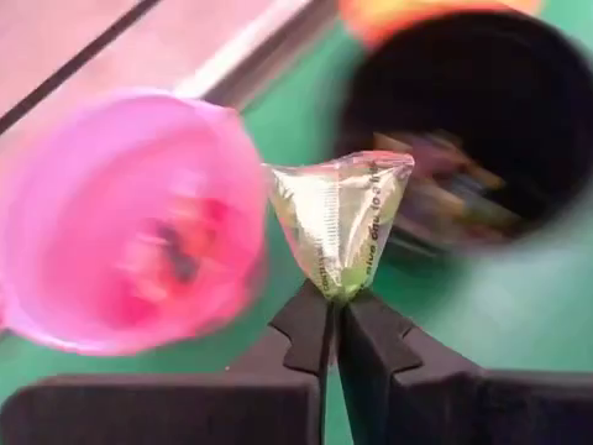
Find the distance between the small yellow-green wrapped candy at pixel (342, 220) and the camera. 0.092 meters
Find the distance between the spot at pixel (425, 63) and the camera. 0.257 meters
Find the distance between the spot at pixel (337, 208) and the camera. 0.093 meters
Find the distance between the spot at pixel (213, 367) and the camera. 0.291 meters
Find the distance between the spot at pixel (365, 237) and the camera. 0.092 meters
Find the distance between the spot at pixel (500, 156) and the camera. 0.281 meters
